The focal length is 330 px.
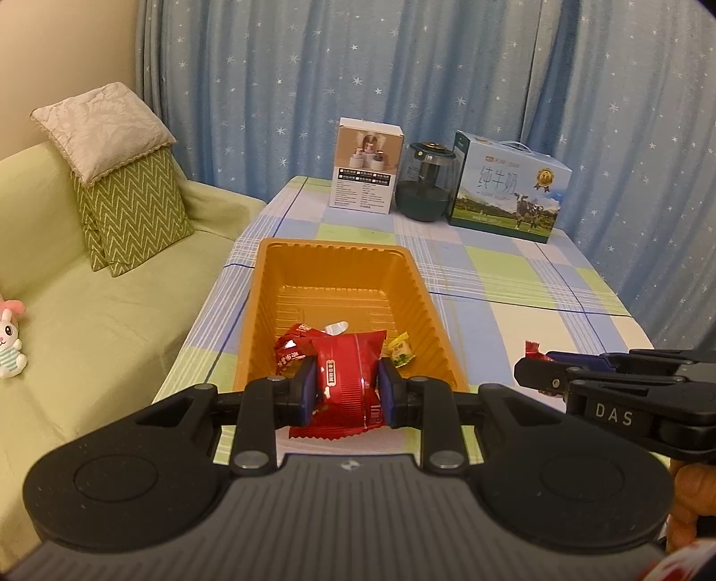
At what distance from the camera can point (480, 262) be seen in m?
0.607

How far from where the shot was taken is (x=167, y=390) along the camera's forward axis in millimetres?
308

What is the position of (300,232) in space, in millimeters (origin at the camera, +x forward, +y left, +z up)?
(603, 90, 92)

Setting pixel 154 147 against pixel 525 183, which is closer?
pixel 525 183

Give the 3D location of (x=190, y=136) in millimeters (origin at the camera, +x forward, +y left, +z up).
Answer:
(1187, 664, 611)

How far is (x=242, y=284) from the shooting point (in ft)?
1.538

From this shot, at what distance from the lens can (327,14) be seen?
30.69 inches

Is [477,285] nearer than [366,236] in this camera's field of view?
Yes

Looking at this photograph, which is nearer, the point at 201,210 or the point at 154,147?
the point at 154,147

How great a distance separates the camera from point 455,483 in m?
0.052

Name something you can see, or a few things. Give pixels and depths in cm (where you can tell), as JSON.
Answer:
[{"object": "orange tray", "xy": [269, 286]}, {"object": "red snack packet", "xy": [347, 380], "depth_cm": 13.6}]

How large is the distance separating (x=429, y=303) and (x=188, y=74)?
50.88 inches

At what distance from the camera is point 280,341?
0.371 m

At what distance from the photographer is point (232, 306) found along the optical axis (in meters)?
0.430

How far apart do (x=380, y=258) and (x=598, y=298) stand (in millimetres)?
499

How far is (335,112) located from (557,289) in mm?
813

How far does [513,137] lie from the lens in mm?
750

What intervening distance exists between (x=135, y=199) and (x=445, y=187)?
37.26 inches
